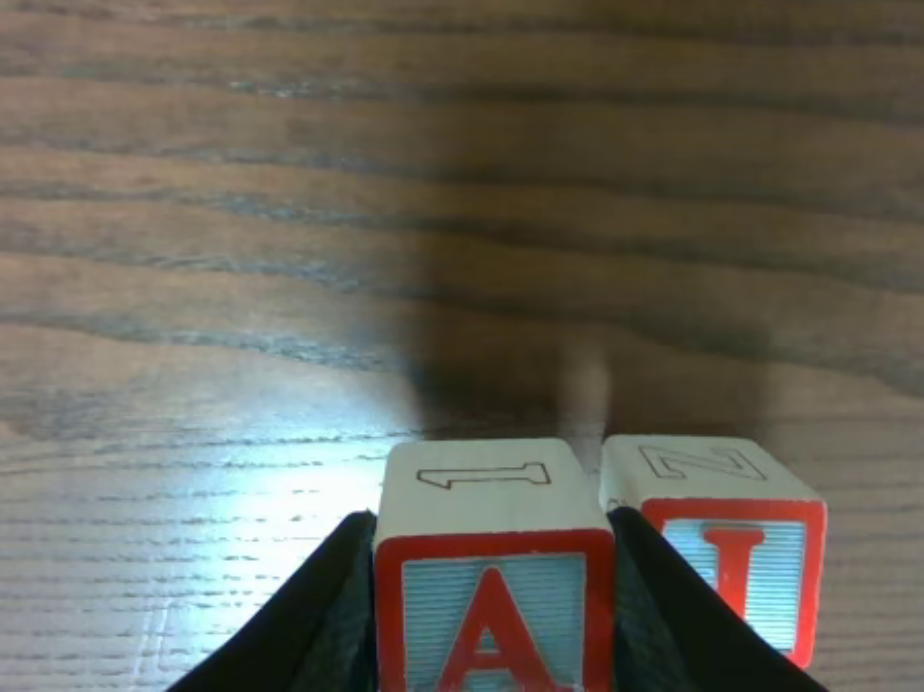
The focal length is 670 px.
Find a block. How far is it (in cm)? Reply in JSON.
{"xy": [492, 530], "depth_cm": 7.8}
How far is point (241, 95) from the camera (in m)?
0.124
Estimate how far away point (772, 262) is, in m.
0.128
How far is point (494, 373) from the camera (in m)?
0.131
